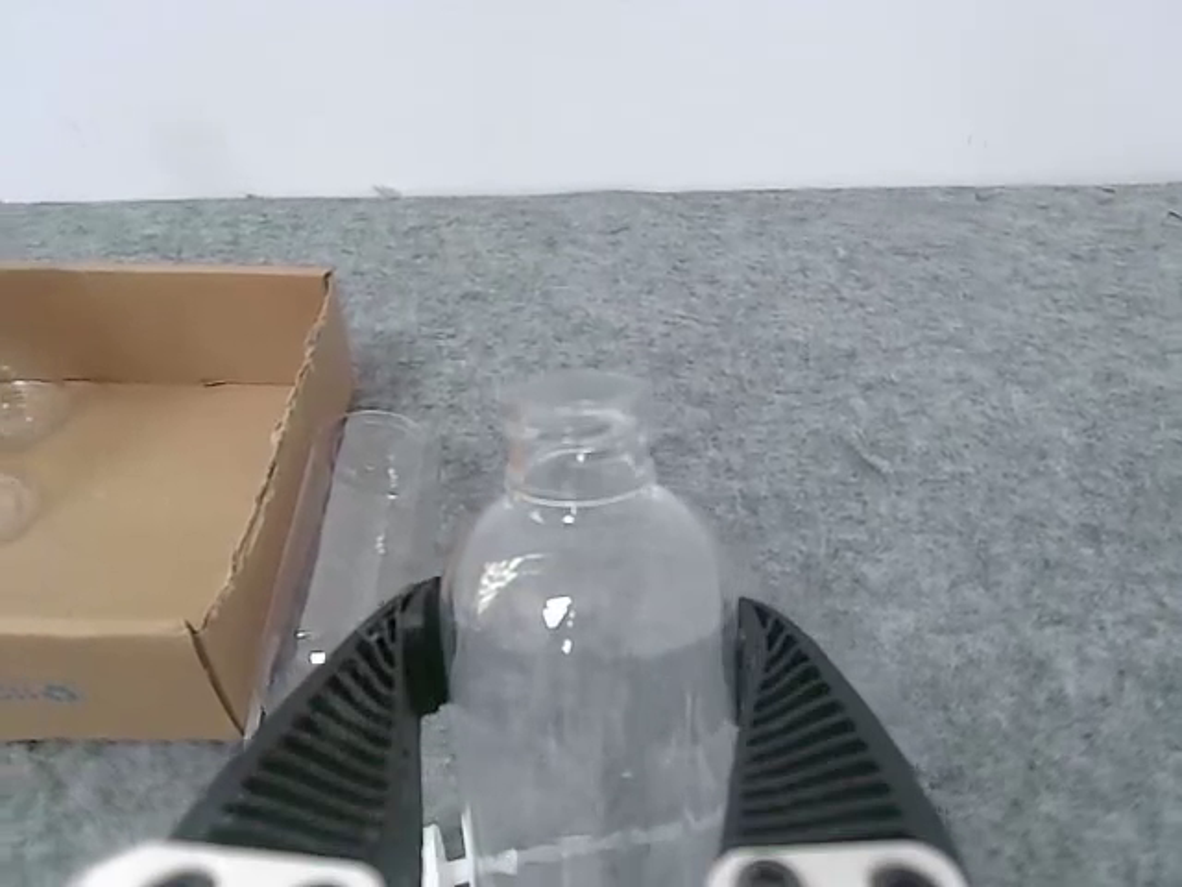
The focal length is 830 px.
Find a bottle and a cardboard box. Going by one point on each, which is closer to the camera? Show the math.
Bottle: at (593, 729), depth ≈ 12.9 cm
Cardboard box: at (207, 370), depth ≈ 32.7 cm
Compare the depths: 12.9 < 32.7
Closer: bottle
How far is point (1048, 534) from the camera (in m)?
0.307
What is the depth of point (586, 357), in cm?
36.6
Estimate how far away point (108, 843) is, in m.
0.211
